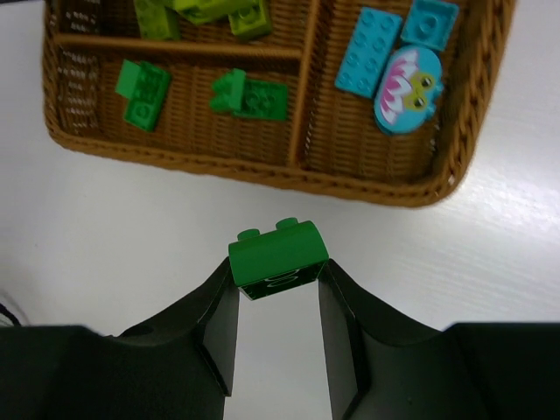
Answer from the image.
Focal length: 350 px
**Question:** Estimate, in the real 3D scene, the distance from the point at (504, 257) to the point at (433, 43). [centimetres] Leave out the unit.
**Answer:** 18

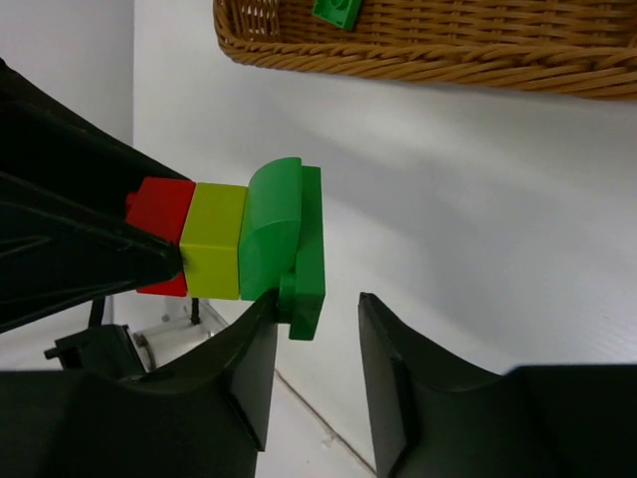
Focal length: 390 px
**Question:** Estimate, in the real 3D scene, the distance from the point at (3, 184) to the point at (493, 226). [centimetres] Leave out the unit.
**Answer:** 23

